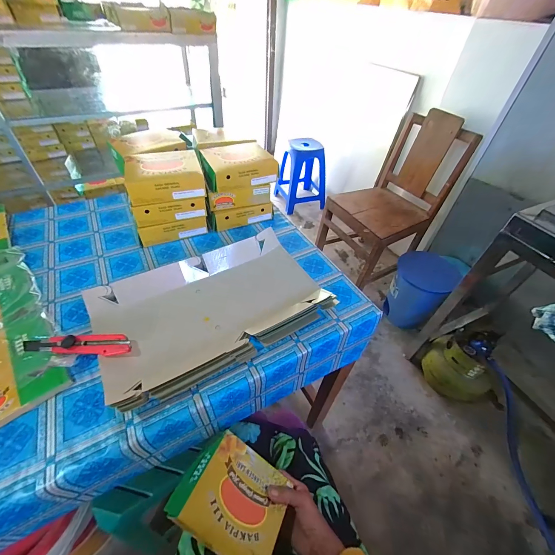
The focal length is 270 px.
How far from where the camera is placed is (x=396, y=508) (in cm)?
90.9

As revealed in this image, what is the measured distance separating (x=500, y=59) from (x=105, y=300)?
154.8 cm

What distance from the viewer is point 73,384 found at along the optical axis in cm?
41.3

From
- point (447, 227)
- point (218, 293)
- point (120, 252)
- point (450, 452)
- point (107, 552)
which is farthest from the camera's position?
point (447, 227)

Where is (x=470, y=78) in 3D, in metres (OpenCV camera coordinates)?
(0.809, -0.834, 1.132)

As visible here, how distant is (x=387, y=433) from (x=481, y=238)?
1.087 m

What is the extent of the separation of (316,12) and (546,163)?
5.351 feet

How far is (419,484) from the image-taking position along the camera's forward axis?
0.947 m

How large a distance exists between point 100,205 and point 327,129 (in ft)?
5.869

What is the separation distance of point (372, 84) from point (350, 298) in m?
1.661

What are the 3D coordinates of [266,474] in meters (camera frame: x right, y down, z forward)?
(-0.018, 0.326, 0.447)

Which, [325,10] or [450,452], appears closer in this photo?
[450,452]

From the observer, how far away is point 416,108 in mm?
1406

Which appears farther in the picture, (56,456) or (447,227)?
(447,227)

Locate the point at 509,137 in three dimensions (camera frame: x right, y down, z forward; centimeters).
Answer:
(100.5, -60.8, 116.9)

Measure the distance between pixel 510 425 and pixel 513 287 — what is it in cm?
56.2

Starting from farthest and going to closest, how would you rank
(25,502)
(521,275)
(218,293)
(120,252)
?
1. (521,275)
2. (120,252)
3. (218,293)
4. (25,502)

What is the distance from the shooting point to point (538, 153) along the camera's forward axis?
42.85 inches

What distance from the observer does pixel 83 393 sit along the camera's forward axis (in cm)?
40.6

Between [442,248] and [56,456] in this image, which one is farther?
[442,248]

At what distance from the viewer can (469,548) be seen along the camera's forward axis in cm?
83.9

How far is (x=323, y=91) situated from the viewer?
6.397 feet

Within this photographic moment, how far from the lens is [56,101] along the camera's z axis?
1110 mm
